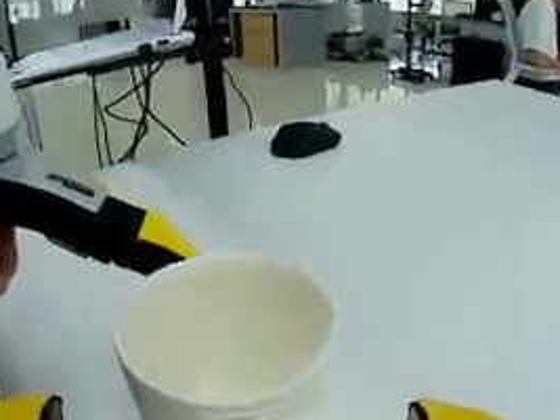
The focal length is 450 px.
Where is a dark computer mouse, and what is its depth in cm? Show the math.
Location: (300, 139)
Edge pixels: (273, 140), (338, 140)
Size in pixels = 338 - 273 = 65 px
Physical size: about 8.9 cm
Depth = focal length * physical size / size in pixels = 450 * 8.9 / 65 = 61.6 cm
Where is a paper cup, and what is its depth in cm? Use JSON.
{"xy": [221, 339], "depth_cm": 16.7}
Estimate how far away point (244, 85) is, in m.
4.541
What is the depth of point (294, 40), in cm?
486.2
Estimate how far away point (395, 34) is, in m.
4.962
